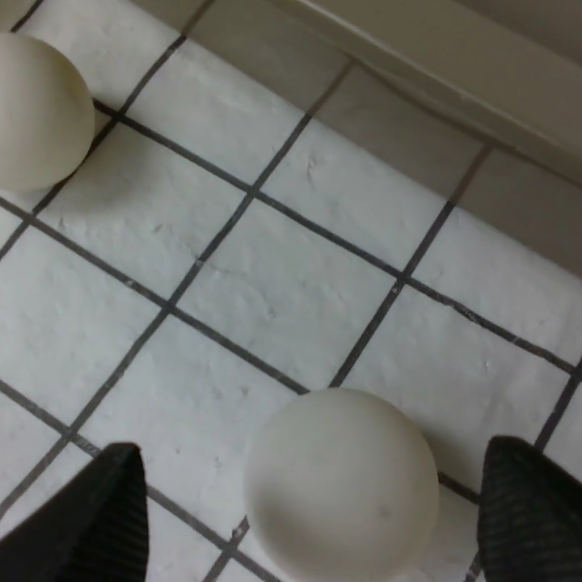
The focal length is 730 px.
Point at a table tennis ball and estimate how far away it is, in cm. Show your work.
Position in the image: (340, 467)
Edge pixels: (244, 485), (436, 485)
Apparent size = 436 - 244 = 192 px
Real size: about 3.9 cm
Depth = focal length * real size / apparent size = 730 * 3.9 / 192 = 14.8 cm
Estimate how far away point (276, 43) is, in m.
0.19
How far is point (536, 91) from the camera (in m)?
0.10
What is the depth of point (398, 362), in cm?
18.4
